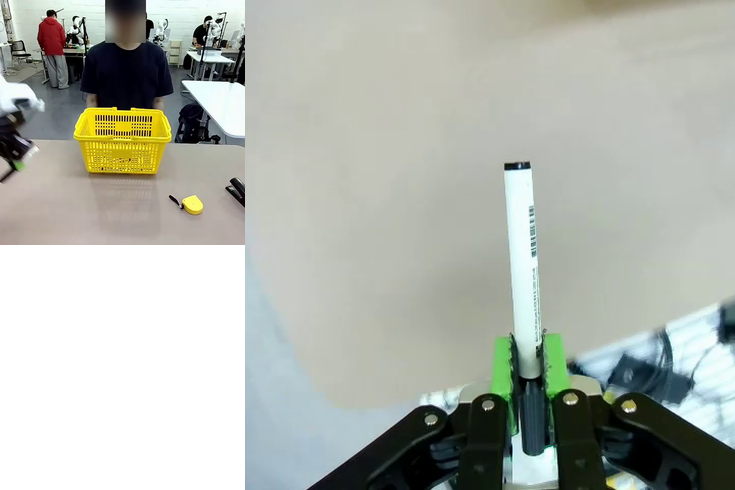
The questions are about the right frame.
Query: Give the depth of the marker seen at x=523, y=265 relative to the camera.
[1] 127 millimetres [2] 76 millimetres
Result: 1
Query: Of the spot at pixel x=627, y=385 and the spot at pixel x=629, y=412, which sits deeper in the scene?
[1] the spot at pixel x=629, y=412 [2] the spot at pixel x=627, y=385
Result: 2
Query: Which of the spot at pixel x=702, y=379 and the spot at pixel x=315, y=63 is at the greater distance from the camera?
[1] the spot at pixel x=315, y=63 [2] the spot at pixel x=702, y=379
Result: 2
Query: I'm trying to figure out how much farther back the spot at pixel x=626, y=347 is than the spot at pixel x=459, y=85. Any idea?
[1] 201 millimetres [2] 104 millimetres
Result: 1
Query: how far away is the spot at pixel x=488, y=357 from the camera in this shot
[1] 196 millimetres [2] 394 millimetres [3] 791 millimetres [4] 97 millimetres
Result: 2
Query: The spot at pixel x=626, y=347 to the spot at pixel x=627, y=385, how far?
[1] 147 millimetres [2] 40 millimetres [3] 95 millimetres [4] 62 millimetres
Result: 4
